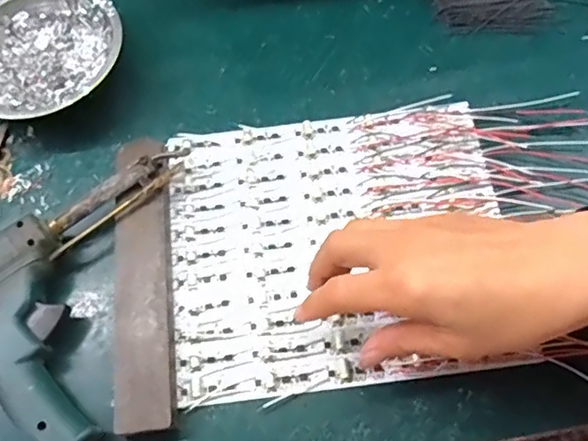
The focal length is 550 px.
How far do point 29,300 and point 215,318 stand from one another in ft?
0.385

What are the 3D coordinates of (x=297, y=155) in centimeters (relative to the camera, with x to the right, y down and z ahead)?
(0.3, -4.8, 40.9)

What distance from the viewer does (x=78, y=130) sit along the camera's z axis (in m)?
0.424

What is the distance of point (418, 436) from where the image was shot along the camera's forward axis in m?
0.328

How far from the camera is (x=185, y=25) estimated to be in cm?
46.3

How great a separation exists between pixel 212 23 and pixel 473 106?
228 mm

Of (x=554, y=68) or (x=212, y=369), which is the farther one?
(x=554, y=68)

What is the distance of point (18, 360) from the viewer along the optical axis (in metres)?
0.329

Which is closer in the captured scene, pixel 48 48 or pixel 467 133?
pixel 467 133

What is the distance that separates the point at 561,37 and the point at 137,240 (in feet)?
1.210

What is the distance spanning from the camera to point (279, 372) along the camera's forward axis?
34.4 cm

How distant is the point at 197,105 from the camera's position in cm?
43.3

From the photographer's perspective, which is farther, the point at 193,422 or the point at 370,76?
the point at 370,76

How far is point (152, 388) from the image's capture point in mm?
329

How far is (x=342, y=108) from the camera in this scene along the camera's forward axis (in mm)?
429

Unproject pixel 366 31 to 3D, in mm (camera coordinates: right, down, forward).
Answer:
(61, -159, 460)

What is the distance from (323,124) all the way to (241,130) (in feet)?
0.205

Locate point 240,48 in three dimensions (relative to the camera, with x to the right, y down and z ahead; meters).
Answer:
(-0.045, -0.144, 0.456)

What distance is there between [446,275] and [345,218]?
0.453 feet

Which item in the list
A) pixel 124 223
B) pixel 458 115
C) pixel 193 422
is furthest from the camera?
pixel 458 115

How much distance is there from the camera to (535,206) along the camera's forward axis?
1.234 ft

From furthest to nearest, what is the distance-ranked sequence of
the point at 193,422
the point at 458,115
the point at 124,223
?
the point at 458,115, the point at 124,223, the point at 193,422

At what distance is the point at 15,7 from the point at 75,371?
0.297 metres
